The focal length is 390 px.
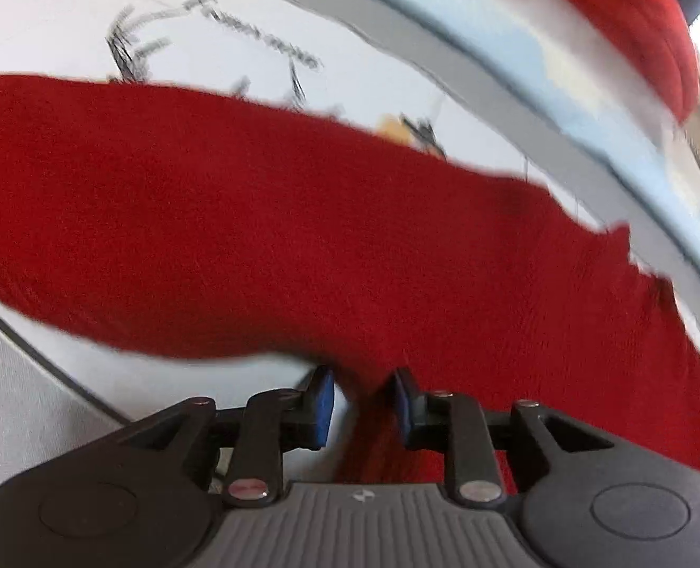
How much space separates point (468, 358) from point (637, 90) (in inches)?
21.18

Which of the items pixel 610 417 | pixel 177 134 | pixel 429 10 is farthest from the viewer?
pixel 429 10

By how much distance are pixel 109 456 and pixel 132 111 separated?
17.6 cm

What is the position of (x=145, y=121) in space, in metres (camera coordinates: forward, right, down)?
(0.170, -0.106, -0.082)

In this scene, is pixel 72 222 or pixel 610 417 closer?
pixel 72 222

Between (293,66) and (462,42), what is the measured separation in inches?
7.95

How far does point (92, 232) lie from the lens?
0.143 m

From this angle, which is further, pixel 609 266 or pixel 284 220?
pixel 609 266

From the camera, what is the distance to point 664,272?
33.6 centimetres

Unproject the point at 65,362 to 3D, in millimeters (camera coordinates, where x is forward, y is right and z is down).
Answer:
(128, -117, 32)

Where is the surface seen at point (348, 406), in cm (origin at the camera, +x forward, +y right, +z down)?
(15.6, -0.1, 5.0)

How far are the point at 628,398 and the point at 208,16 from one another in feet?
1.314

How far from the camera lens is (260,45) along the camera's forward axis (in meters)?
0.223

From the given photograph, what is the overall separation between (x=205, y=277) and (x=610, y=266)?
0.910 ft

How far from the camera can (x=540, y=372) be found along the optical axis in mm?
196

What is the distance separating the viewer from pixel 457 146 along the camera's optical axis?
25.5 centimetres

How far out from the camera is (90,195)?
0.482 feet

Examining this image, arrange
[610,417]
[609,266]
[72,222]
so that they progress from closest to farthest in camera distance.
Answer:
1. [72,222]
2. [610,417]
3. [609,266]

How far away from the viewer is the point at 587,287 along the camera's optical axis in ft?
0.766

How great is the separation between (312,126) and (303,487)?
0.187 meters

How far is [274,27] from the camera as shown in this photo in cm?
23.5

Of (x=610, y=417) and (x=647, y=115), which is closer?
(x=610, y=417)

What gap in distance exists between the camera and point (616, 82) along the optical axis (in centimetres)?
41.4
